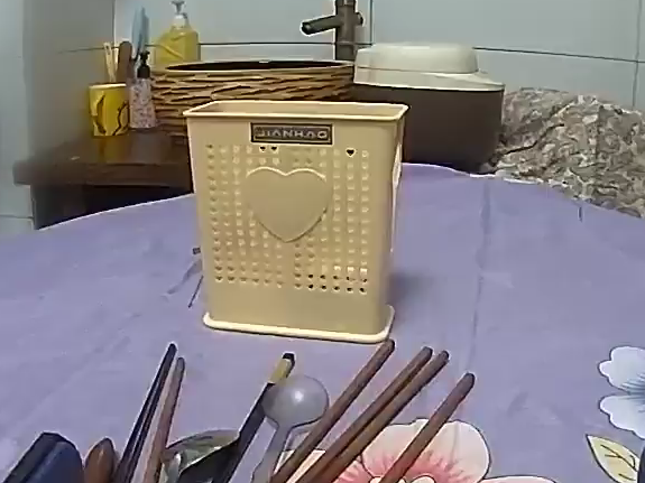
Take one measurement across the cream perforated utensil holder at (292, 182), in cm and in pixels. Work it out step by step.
True span ~ 13.1 cm
Edges: (197, 216), (392, 223)
Span in pixels = sqrt((392 - 197)**2 + (223 - 216)**2) = 195 px
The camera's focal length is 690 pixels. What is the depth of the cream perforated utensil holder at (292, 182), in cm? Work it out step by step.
Distance from the camera = focal length * true span / span in pixels = 690 * 13.1 / 195 = 46.4 cm
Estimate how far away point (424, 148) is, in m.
1.023
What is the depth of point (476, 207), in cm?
76.4
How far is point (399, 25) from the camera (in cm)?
142.7
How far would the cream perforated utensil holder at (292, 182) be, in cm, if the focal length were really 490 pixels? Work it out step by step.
Distance from the camera = focal length * true span / span in pixels = 490 * 13.1 / 195 = 32.9 cm
